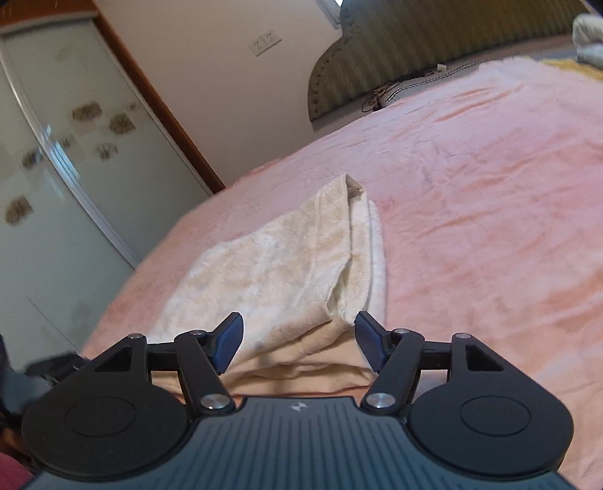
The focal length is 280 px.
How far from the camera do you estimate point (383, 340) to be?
0.096m

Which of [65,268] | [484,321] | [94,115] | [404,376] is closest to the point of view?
[404,376]

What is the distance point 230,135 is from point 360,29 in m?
0.980

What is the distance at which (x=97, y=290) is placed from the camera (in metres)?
0.909

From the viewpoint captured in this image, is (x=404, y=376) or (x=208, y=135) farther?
(x=208, y=135)

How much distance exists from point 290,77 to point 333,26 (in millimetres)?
375

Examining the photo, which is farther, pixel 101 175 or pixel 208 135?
pixel 208 135

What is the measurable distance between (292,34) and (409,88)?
0.729 metres

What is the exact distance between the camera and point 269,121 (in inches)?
58.44

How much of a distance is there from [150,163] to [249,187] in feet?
3.284

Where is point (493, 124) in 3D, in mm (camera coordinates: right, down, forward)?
(274, -187, 304)

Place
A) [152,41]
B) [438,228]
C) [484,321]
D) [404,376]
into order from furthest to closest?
[152,41] > [438,228] > [484,321] > [404,376]

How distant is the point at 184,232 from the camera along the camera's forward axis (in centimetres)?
78.8

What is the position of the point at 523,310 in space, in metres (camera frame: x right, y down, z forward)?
(0.135, 0.033, 0.131)

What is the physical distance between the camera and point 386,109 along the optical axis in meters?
0.652

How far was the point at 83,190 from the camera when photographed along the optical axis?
95.9cm

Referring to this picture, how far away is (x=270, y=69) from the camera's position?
4.246ft

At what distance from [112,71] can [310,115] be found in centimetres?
132.2

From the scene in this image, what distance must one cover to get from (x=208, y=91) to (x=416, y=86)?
117.7 centimetres

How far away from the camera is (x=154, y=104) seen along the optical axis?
4.784ft

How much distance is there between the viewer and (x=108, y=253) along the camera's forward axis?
1004mm

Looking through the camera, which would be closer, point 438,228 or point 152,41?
point 438,228

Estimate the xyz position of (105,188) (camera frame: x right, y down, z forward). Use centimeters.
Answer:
(-92.4, -31.5, 107.5)
